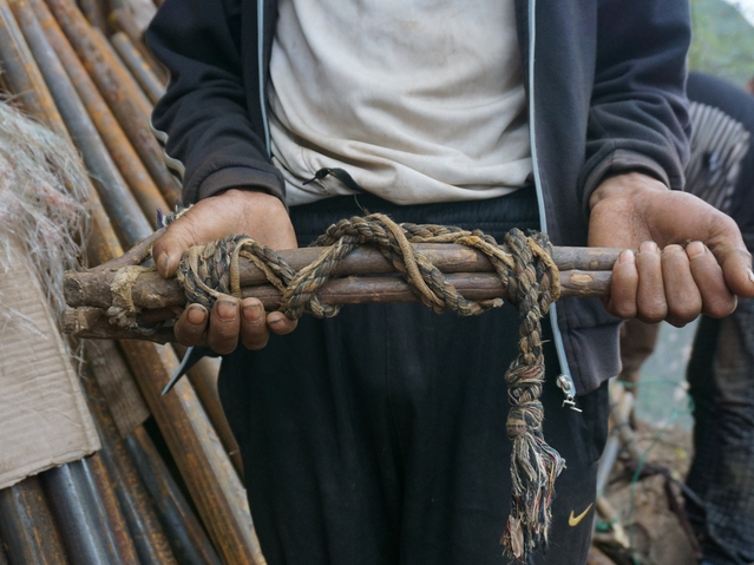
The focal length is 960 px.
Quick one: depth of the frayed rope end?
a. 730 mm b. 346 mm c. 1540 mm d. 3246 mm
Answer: a
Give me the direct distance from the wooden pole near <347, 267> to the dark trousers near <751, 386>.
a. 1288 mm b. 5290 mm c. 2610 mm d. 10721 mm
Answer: a
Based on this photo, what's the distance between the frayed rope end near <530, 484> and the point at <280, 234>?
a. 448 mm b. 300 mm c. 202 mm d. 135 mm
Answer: b
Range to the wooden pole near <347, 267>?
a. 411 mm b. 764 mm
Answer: b
